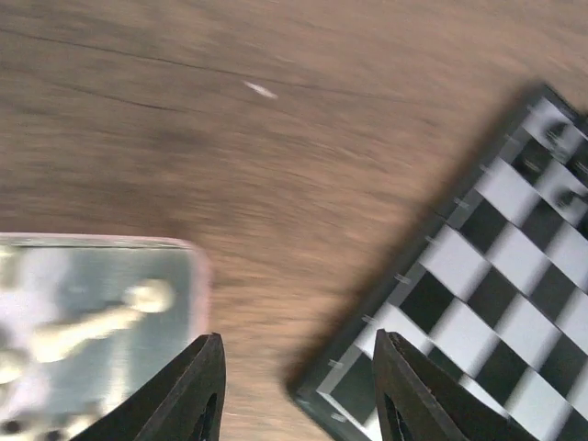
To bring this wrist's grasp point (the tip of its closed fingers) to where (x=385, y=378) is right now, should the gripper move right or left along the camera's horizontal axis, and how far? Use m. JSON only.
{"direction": "right", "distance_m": 0.019}

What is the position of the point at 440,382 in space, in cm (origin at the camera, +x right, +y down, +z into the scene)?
(2.5, 2.8, 6.3)

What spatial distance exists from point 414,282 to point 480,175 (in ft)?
0.29

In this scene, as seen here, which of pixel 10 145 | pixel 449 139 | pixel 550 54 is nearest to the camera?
pixel 10 145

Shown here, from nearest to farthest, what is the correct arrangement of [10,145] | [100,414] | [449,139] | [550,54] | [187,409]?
[187,409] < [100,414] < [10,145] < [449,139] < [550,54]

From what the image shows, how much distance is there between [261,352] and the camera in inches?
8.22

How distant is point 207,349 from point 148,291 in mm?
133

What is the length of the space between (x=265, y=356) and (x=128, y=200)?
0.12 meters

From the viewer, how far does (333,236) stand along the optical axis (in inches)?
8.99

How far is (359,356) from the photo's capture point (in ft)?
0.67

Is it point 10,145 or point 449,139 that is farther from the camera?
point 449,139

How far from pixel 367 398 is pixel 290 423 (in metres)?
0.05

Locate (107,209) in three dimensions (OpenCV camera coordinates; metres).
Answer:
(-0.110, -0.008, 0.206)

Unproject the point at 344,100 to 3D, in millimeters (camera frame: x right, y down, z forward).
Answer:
(32, -84, 246)

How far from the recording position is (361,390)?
199 mm

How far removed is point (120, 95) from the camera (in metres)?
0.22

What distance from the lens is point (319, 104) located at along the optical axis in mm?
242

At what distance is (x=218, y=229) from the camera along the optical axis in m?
0.22

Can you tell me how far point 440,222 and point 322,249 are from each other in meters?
0.08

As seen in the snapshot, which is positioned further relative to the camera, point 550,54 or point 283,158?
point 550,54

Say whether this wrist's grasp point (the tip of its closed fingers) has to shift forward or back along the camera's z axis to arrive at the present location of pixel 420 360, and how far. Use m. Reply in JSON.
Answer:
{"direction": "back", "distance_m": 0.023}

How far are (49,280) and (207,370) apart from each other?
0.16m

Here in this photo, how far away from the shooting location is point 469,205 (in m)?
0.23

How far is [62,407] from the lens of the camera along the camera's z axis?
0.18 metres

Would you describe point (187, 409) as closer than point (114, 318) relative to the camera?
Yes

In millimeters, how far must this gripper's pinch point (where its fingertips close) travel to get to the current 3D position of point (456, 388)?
43

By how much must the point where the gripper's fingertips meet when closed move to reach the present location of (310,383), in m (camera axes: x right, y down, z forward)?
(0.006, 0.052, 0.100)
